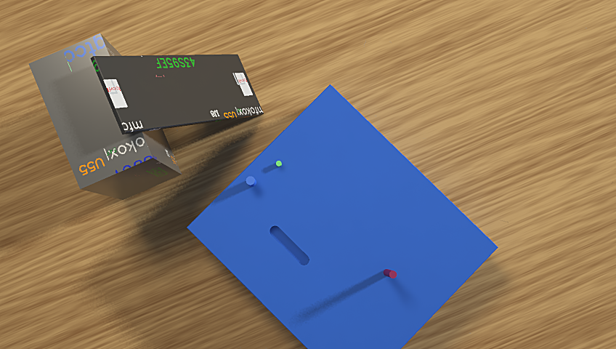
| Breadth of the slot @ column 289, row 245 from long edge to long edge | 0.009 m |
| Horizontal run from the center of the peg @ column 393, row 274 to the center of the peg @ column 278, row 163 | 0.120 m |
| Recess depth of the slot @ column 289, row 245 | 0.004 m |
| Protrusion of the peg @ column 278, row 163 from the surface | 0.007 m |
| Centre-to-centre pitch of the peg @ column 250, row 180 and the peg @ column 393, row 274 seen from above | 0.127 m |
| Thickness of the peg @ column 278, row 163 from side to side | 0.004 m |
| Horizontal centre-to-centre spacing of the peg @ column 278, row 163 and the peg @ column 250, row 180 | 0.026 m |
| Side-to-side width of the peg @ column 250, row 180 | 0.007 m |
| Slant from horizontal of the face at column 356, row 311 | 0 deg |
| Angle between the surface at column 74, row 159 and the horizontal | 0 deg |
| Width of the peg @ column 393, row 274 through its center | 0.006 m |
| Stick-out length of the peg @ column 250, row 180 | 0.018 m |
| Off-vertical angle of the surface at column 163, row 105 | 34 deg |
